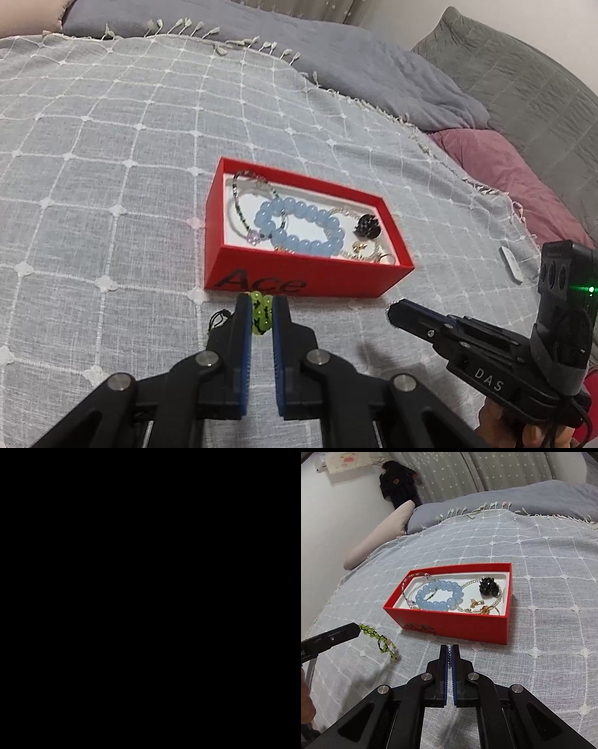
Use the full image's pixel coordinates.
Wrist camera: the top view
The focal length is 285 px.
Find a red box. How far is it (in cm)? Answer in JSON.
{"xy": [299, 281], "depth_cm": 21.8}
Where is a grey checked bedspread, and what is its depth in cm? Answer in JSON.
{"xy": [65, 182], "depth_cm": 22.4}
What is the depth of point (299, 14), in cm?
170.5
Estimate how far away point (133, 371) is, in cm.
15.7
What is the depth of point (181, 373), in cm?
7.1
